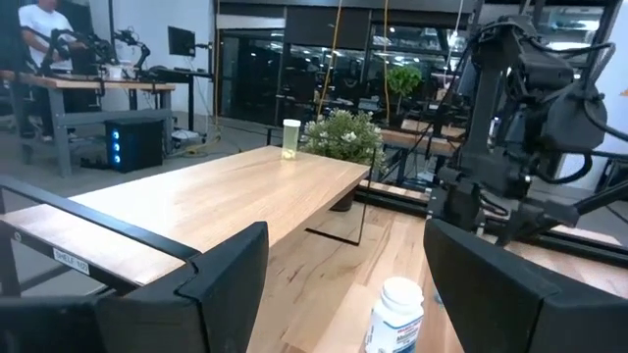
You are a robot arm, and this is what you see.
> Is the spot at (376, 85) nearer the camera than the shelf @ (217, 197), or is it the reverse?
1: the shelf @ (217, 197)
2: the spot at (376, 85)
1
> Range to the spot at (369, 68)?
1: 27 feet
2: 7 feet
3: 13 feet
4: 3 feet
3
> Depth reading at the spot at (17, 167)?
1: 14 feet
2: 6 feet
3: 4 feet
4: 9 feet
4
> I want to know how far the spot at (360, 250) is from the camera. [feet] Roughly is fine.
2 feet
